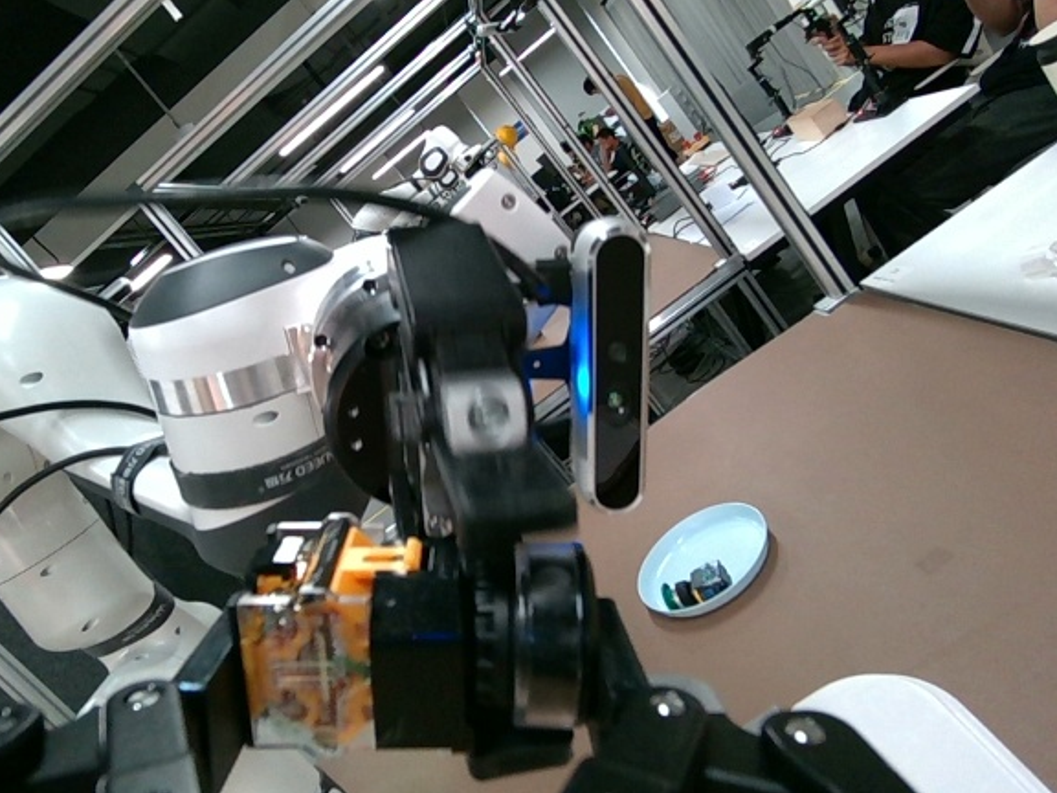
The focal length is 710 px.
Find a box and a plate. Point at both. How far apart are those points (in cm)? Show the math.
Box: at (823, 118), depth ≈ 258.9 cm
Plate: at (727, 531), depth ≈ 92.1 cm
Gap in the image plane ≈ 147.5 cm
Depth gap = 258.9 − 92.1 = 166.8 cm
Total distance = √(gap in the image plane² + depth gap²) = √(147.5² + 166.8²) = 222.7 cm
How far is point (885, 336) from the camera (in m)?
1.069
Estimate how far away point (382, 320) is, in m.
0.200
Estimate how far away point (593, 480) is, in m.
0.205
